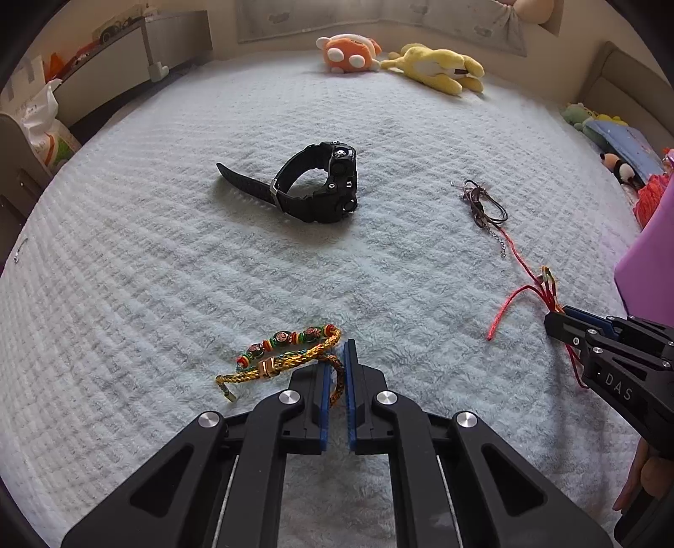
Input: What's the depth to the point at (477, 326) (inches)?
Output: 5.6
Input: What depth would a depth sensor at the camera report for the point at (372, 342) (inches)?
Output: 5.4
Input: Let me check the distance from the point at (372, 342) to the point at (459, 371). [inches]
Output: 2.1
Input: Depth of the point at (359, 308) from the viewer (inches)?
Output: 5.9
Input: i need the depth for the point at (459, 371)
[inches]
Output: 5.1
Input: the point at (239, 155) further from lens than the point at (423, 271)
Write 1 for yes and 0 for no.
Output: 1
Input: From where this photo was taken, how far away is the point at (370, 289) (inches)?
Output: 6.1
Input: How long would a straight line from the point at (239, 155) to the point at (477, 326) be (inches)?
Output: 10.4
